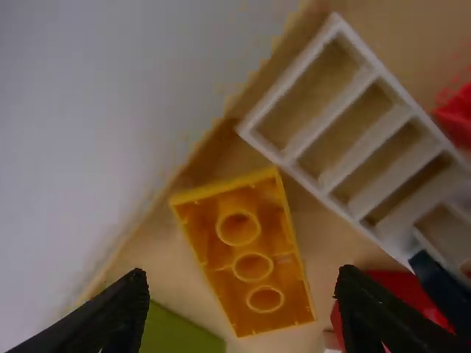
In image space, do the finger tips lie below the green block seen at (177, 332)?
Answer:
no
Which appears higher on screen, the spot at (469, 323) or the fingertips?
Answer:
the fingertips
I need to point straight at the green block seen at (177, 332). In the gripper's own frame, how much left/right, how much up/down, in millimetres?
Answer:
31 to the left, then 51 down
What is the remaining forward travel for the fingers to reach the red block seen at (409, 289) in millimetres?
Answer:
20
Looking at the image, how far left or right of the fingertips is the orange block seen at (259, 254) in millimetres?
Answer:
5 to the right
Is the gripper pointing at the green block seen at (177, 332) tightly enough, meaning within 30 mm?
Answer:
no
